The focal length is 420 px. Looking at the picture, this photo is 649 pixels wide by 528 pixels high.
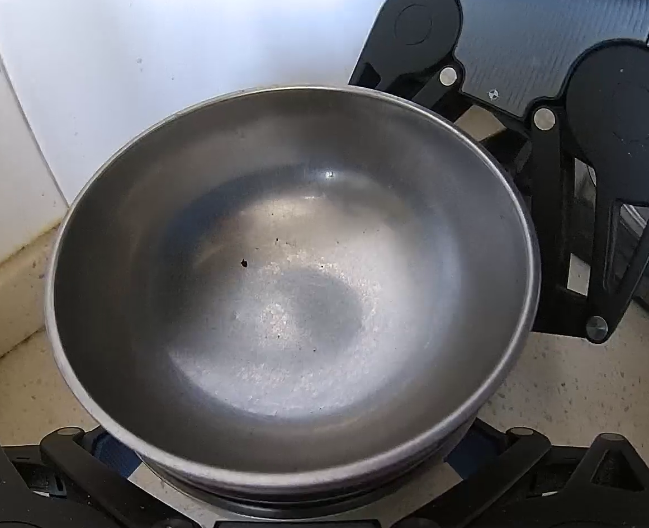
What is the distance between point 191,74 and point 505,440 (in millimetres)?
221

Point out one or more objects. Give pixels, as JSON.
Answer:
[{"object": "top bowl", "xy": [294, 289]}]

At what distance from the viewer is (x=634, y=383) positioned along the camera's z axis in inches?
5.70

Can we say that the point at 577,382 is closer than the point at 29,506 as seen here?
No

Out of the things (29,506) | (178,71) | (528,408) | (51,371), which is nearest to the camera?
(29,506)

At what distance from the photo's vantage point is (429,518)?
0.194 ft

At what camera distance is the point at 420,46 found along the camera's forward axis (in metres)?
0.16

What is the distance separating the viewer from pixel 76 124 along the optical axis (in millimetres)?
174

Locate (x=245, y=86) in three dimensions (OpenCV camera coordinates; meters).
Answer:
(-0.046, -0.107, 0.231)

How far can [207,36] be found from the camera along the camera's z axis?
0.20 metres

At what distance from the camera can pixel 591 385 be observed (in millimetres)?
148

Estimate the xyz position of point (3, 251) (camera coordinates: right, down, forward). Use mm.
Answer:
(-169, -12, 172)

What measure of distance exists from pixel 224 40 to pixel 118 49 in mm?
61

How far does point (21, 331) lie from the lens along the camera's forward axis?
0.604ft

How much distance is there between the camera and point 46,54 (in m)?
0.14

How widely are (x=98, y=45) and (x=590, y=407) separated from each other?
0.905 ft

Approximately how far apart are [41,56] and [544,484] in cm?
24.4
